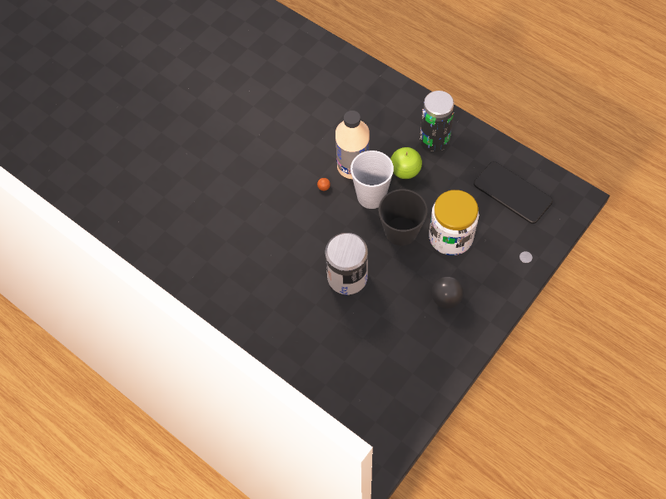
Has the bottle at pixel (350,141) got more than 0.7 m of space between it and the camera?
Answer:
yes
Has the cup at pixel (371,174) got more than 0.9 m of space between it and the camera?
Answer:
yes
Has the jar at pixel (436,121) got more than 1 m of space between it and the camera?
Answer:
yes
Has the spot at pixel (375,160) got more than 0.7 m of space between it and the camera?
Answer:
yes
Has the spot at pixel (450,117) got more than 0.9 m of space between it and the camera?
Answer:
yes
